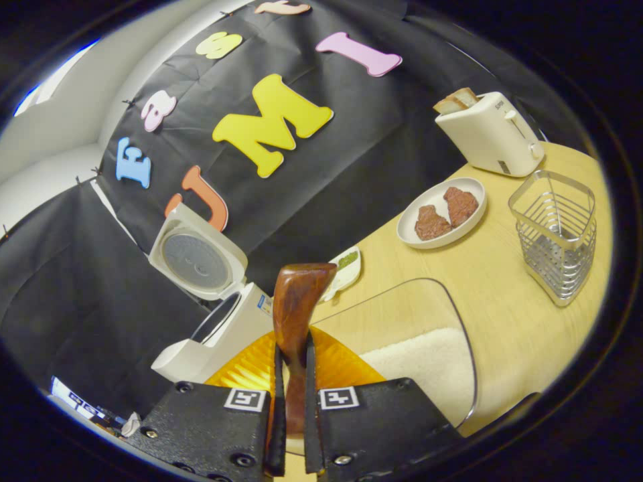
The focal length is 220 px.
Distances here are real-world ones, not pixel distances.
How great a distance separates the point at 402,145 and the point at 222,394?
70.6cm

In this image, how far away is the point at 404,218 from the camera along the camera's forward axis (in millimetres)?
457

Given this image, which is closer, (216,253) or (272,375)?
(272,375)

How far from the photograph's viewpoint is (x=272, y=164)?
664 mm

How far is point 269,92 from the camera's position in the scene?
0.549 metres

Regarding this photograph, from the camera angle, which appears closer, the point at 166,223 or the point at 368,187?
the point at 166,223

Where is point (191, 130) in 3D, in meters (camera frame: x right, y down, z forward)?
(-0.472, -0.487, 0.605)

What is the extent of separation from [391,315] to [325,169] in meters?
0.527

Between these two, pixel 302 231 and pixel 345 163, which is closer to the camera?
pixel 345 163

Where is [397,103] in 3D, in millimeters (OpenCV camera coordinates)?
(255, -473, 502)

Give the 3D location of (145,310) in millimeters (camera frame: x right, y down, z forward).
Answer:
(-838, 387, 728)

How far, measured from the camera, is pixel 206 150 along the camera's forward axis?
2.096ft

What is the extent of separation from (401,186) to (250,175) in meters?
0.499

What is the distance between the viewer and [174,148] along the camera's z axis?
0.617 meters

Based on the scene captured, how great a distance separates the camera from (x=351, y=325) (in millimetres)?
330

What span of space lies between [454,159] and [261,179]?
0.655 m

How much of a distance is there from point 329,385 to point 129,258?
1062 millimetres

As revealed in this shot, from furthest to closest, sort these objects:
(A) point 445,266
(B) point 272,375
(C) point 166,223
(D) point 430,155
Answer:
1. (D) point 430,155
2. (C) point 166,223
3. (A) point 445,266
4. (B) point 272,375

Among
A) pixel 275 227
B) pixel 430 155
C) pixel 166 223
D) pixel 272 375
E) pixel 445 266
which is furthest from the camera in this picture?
pixel 275 227

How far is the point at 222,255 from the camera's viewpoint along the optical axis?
1.376 feet

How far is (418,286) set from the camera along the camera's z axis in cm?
29.9

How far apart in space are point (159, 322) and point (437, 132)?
4.715 ft

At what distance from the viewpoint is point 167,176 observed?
64.7 centimetres
